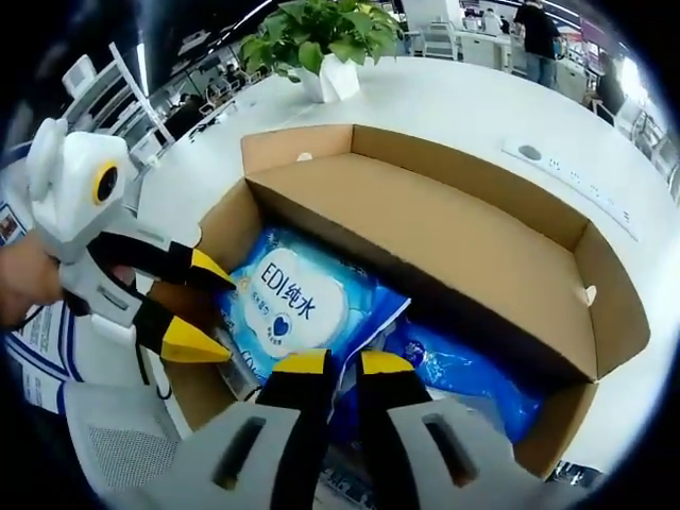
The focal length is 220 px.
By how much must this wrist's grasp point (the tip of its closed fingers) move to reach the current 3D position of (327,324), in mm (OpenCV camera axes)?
(-19, -11, 3)

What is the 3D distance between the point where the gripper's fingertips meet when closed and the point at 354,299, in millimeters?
27

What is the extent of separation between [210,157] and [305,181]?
0.521 meters

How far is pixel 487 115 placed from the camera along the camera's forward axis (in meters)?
0.291

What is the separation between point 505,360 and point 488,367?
0.036 feet

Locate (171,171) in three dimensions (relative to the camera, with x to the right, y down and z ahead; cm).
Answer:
(-65.5, -30.8, 64.3)

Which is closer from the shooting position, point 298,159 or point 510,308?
point 510,308

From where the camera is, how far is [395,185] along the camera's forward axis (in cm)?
18.3

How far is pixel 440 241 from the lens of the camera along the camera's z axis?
0.375 ft

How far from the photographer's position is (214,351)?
11.4 cm

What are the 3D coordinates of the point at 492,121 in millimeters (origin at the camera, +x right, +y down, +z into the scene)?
(268, -229, 278)

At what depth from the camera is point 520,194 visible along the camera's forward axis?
0.154 meters

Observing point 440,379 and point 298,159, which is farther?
point 298,159

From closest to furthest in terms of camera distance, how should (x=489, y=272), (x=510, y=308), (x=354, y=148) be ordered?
1. (x=510, y=308)
2. (x=489, y=272)
3. (x=354, y=148)

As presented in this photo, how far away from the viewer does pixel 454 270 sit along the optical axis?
9.5 centimetres

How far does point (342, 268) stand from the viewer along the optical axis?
148 millimetres

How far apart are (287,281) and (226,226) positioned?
0.271 ft

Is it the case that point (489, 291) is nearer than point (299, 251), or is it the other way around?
point (489, 291)

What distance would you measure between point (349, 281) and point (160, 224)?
525 millimetres

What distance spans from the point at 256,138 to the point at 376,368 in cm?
20.4

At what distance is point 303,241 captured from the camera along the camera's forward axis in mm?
184

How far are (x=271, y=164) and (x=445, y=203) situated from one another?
0.541ft

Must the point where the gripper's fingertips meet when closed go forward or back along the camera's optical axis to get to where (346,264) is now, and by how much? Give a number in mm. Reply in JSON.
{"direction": "forward", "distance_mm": 20}

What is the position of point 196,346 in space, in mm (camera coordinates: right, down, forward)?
(-88, 58, 106)

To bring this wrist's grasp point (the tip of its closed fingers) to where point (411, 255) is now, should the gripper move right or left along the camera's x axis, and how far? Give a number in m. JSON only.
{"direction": "right", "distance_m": 0.022}

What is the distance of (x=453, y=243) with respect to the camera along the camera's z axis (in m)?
0.114

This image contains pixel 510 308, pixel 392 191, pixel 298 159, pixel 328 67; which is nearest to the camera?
pixel 510 308
